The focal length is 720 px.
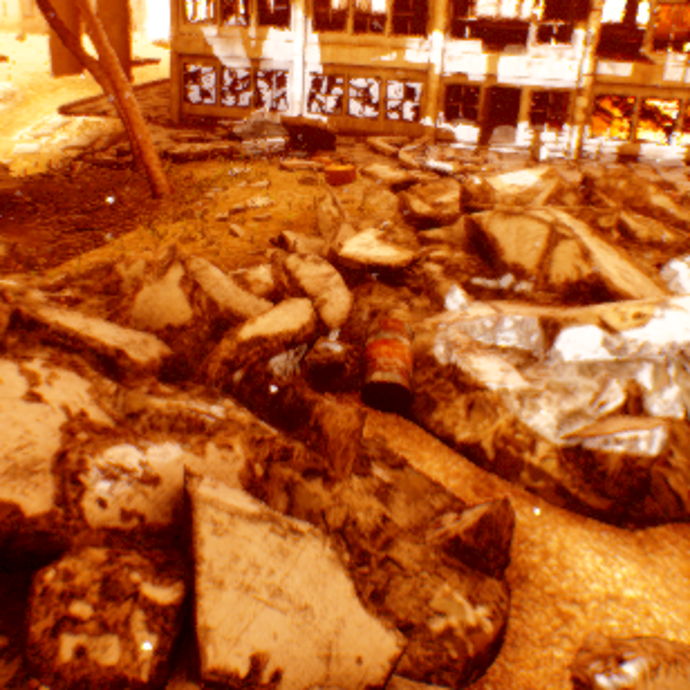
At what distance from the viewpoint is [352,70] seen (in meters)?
24.8

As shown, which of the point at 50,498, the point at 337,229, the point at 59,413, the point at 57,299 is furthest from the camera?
the point at 337,229

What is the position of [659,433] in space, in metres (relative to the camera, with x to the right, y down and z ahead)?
(2.77, 0.71, 6.72)

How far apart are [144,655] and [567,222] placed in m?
8.37

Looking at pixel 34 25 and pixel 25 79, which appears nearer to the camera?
pixel 25 79

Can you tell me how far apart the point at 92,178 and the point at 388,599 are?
17.1 meters

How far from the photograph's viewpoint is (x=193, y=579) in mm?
4974

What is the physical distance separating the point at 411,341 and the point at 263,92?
90.6 feet

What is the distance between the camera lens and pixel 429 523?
6.93 m

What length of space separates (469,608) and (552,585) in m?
1.03

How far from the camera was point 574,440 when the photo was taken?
7.31 m

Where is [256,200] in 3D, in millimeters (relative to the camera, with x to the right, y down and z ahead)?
(-1748, -2880, 13670)

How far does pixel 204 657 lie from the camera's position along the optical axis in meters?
4.75

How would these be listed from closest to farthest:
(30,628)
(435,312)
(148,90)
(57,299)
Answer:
(30,628)
(57,299)
(435,312)
(148,90)

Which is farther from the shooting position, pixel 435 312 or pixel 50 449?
pixel 435 312

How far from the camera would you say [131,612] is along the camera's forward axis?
4.75m

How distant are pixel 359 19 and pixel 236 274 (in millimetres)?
41091

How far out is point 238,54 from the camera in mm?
25183

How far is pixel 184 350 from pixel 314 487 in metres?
2.34

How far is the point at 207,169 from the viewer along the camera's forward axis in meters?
18.9

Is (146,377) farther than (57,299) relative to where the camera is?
No

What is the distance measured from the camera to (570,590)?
6638mm

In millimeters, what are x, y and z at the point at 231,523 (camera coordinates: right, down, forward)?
(-794, 1171, 5215)
